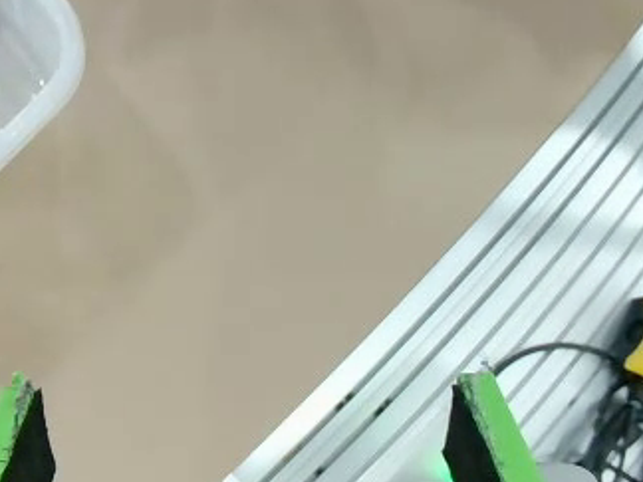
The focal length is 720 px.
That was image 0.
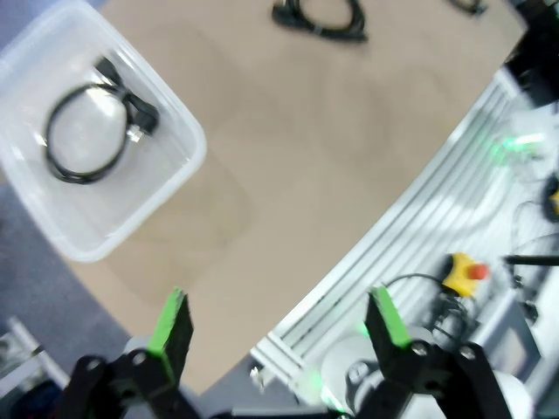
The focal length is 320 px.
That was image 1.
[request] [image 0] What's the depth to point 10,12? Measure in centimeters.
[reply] 40 cm
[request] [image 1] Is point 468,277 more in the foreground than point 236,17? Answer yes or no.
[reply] No
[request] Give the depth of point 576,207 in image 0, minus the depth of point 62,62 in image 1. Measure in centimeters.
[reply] 31 cm
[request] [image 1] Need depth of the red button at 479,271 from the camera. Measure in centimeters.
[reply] 56 cm
